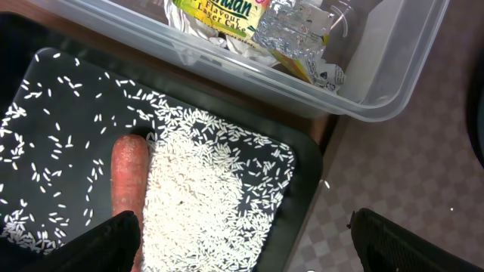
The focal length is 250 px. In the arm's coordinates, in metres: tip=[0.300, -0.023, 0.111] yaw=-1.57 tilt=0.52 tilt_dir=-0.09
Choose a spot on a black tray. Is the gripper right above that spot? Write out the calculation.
Black tray: pixel (44, 113)
Spot straight below the gripper: (234, 183)
Offset right in the picture: about -0.165 m
Offset up in the picture: about 0.058 m
Picture right, in the arm's axes = (cos(yaw), sin(yaw)) = (cos(-1.57), sin(-1.57)) = (0.001, -1.000)
Picture up, in the arm's axes = (-sin(yaw), cos(yaw)) = (1.000, 0.001)
Move = offset right * picture right + offset up * picture up = -0.165 * (0.001, -1.000) + 0.058 * (1.000, 0.001) = (0.058, 0.165) m
Target = tip + move = (0.300, -0.023) + (0.058, 0.165) = (0.358, 0.142) m
Distance to move = sqrt(0.058^2 + 0.165^2) = 0.175 m
Lined up (within 0.02 m)? 0.175 >= 0.02, so no
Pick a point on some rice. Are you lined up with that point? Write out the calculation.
Rice: pixel (204, 197)
Spot straight below the gripper: (234, 183)
Offset right in the picture: about -0.025 m
Offset up in the picture: about -0.012 m
Picture right, in the arm's axes = (cos(yaw), sin(yaw)) = (cos(-1.57), sin(-1.57)) = (0.001, -1.000)
Picture up, in the arm's axes = (-sin(yaw), cos(yaw)) = (1.000, 0.001)
Move = offset right * picture right + offset up * picture up = -0.025 * (0.001, -1.000) + (-0.012) * (1.000, 0.001) = (-0.012, 0.025) m
Target = tip + move = (0.300, -0.023) + (-0.012, 0.025) = (0.288, 0.002) m
Distance to move = sqrt((-0.012)^2 + 0.025^2) = 0.028 m
Lined up (within 0.02 m)? 0.028 >= 0.02, so no
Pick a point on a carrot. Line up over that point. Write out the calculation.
Carrot: pixel (128, 177)
Spot straight below the gripper: (234, 183)
Offset right in the picture: about -0.081 m
Offset up in the picture: about 0.007 m
Picture right, in the arm's axes = (cos(yaw), sin(yaw)) = (cos(-1.57), sin(-1.57)) = (0.001, -1.000)
Picture up, in the arm's axes = (-sin(yaw), cos(yaw)) = (1.000, 0.001)
Move = offset right * picture right + offset up * picture up = -0.081 * (0.001, -1.000) + 0.007 * (1.000, 0.001) = (0.007, 0.081) m
Target = tip + move = (0.300, -0.023) + (0.007, 0.081) = (0.307, 0.058) m
Distance to move = sqrt(0.007^2 + 0.081^2) = 0.081 m
Already lined up (within 0.02 m)? 0.081 >= 0.02, so no
